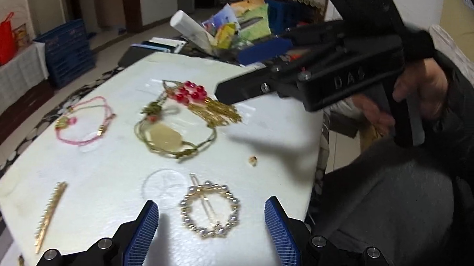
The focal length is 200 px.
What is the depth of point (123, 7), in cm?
203.0
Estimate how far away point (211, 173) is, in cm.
15.3
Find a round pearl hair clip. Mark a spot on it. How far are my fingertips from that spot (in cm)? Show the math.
Where the fingertips would meet: at (212, 205), depth ≈ 13.1 cm
Round pearl hair clip: at (216, 230), depth ≈ 12.3 cm
Ahead = object depth - fingertip depth = 12.3 - 13.1 = -0.8 cm
Right of the fingertips ≈ 0.3 cm
Down from the fingertips ≈ 1.5 cm
Total distance = √(ahead² + right² + down²) = √((-0.8)² + 0.3² + 1.5²) = 1.7 cm
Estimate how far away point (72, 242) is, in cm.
10.9
